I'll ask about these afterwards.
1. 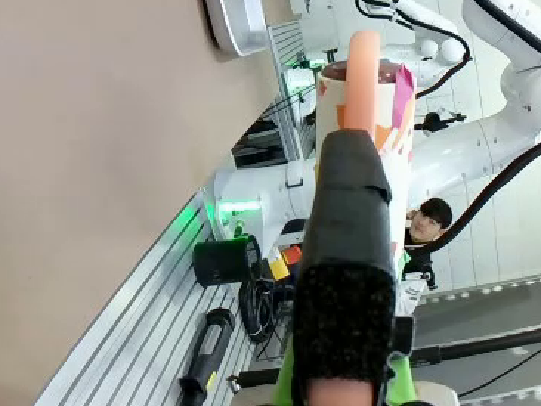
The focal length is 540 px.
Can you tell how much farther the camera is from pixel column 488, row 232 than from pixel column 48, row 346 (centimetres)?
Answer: ~371.4 cm.
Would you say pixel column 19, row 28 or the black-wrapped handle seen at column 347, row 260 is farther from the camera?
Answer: Pixel column 19, row 28.
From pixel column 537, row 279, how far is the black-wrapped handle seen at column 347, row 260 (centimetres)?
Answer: ~462.4 cm.
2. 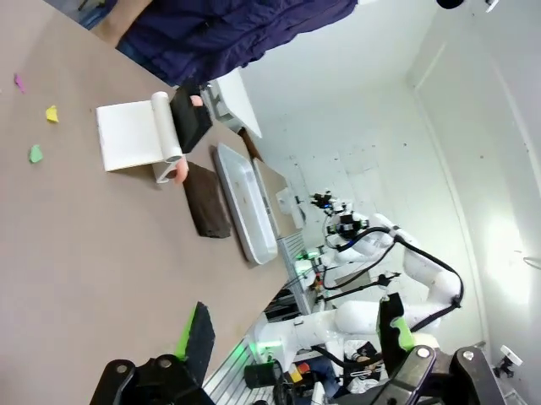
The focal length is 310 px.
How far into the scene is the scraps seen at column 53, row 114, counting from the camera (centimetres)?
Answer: ~29.2 cm.
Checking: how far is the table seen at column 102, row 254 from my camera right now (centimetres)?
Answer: ~32.2 cm.
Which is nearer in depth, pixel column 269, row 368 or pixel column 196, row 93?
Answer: Pixel column 196, row 93.
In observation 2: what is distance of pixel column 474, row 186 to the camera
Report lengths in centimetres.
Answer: ~278.5 cm.
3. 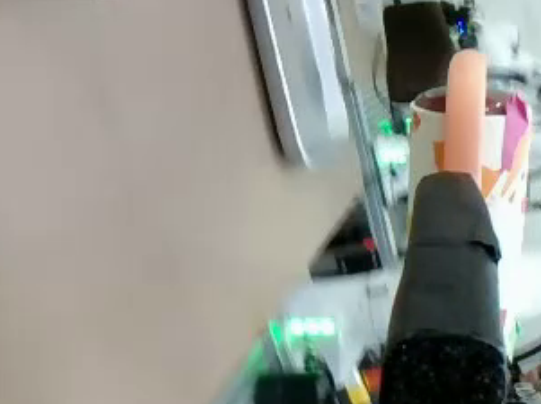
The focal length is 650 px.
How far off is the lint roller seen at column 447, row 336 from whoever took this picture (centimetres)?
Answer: ~9.2 cm.
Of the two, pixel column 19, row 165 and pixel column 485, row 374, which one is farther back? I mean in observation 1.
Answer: Pixel column 485, row 374.
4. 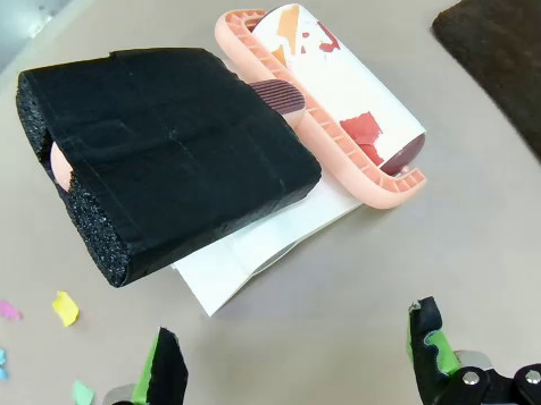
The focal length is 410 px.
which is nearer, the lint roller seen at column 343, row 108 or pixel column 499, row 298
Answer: The lint roller seen at column 343, row 108.
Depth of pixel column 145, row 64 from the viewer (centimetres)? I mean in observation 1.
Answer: ~50.3 cm.
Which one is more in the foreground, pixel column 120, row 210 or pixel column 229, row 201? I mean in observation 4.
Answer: Pixel column 120, row 210.
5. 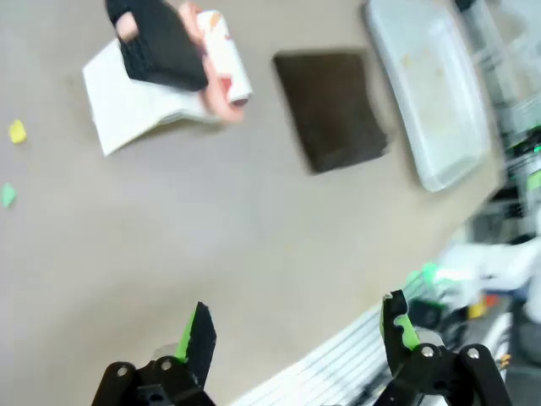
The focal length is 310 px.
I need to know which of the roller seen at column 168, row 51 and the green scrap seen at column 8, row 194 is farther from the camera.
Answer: The green scrap.
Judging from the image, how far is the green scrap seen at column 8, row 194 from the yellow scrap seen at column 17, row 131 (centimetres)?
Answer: ~6.7 cm.
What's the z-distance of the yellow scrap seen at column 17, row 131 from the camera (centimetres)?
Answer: ~23.8 cm.
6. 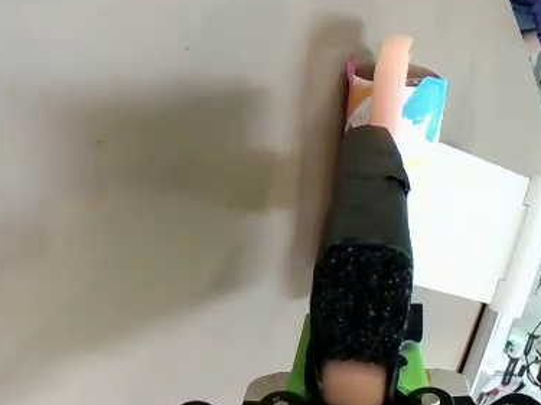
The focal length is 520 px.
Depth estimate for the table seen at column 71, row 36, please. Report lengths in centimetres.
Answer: ~12.4 cm.
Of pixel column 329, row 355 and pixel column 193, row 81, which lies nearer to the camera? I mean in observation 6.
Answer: Pixel column 329, row 355.
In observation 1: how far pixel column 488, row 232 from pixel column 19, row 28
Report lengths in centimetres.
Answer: ~417.3 cm.
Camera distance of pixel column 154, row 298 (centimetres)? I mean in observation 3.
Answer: ~45.8 cm.
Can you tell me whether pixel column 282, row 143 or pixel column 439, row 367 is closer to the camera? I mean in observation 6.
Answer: Pixel column 282, row 143.
